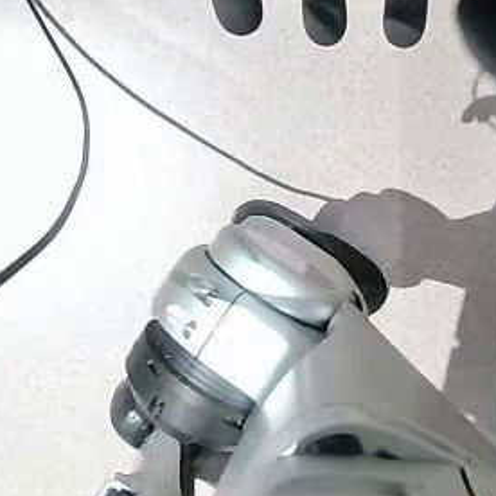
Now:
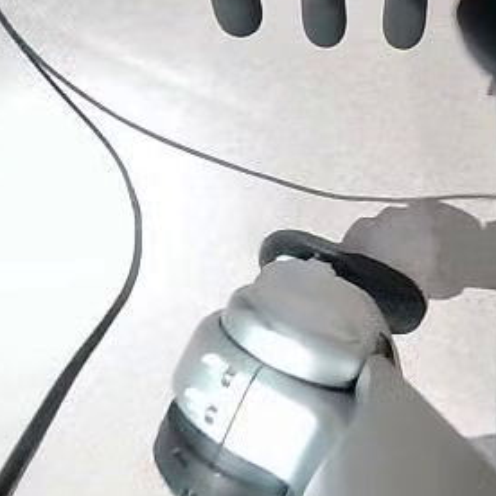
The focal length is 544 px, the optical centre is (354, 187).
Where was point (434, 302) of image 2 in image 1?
[394, 290]
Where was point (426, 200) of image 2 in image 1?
[400, 191]
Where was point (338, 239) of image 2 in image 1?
[310, 216]
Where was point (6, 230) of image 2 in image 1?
out of view
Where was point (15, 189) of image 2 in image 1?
out of view
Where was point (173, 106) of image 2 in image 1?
[165, 63]
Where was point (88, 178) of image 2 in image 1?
[70, 121]
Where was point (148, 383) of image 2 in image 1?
[101, 332]
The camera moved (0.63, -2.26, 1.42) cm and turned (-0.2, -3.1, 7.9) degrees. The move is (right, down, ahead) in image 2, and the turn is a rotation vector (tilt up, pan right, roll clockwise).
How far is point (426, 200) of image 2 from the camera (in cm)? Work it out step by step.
In image 1: (400, 191)
Lens distortion: small
Without the rotation = (400, 191) rotated by (0.2, 3.1, -7.9) degrees = (430, 181)
Shift in y = 181 - 200 = -19 px
Pixels from centre = 181 - 187 = -6 px
Depth = (focal length × move down - pixels from centre × move ahead) / shift = (544 × (-2.26) - (-6) × 1.42) / (-19) = (-1229.44 - (-8.52)) / (-19) = -1220.92 / (-19) = 64.3 cm
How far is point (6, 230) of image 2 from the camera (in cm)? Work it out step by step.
In image 1: out of view, so can't triangulate
Depth ≈ 57.8 cm
